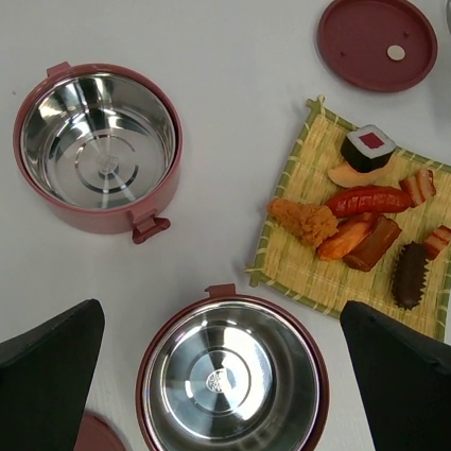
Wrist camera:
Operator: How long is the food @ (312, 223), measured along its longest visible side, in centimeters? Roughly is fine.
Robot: 6 cm
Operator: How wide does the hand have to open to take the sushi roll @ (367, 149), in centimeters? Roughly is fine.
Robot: 5 cm
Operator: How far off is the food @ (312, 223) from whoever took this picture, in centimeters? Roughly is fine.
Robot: 40 cm
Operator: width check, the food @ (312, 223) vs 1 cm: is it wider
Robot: yes
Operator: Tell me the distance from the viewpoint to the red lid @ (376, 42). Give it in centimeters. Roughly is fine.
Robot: 50 cm
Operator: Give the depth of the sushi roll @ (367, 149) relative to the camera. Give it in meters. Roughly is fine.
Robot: 0.42 m
